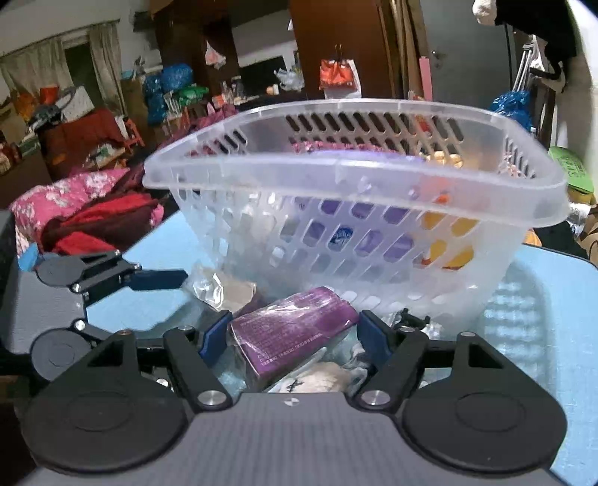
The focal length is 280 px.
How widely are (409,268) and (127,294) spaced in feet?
0.93

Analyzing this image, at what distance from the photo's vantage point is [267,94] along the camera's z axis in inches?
97.36

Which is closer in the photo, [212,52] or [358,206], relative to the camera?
[358,206]

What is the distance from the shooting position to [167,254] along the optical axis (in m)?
0.32

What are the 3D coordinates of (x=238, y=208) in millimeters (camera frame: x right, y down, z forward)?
(-37, -27, 173)

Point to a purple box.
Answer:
(295, 329)

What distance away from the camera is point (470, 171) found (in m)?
0.09

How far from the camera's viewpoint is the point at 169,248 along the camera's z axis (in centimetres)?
32.9

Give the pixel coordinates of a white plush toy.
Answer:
(321,378)

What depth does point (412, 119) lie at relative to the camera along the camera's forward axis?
0.23 m

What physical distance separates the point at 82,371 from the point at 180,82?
127.16 inches

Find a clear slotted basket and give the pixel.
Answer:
(355, 209)

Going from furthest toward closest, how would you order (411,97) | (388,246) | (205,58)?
(205,58)
(411,97)
(388,246)

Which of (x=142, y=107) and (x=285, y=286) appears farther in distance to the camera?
(x=142, y=107)

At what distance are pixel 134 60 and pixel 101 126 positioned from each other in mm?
1216

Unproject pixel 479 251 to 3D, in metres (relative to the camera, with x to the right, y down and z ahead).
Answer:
(0.088, 0.001, 0.114)

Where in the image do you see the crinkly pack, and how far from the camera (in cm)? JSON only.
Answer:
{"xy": [224, 288], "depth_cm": 17.5}

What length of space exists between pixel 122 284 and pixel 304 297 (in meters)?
0.16

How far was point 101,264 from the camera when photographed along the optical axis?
0.19m

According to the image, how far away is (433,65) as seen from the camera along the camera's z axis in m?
1.77

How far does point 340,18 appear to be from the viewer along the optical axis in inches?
64.15
